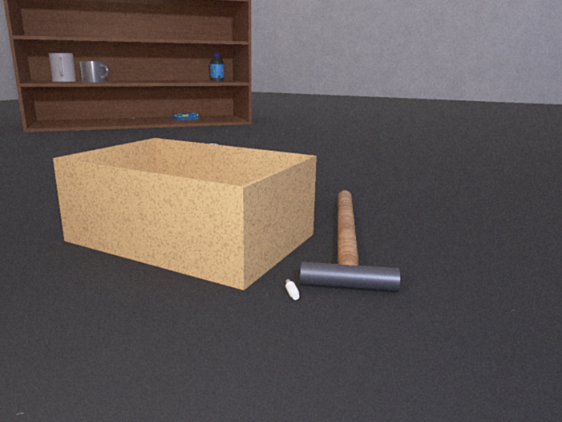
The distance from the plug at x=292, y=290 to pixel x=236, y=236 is 84 millimetres.
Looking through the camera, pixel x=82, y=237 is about 617 millimetres away.
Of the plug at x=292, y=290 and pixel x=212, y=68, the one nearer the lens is the plug at x=292, y=290.
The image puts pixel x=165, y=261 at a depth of 556 millimetres.
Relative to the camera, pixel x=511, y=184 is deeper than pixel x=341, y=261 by 451 millimetres.
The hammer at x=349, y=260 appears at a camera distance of 532 millimetres.
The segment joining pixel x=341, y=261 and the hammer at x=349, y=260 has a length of 11 millimetres.
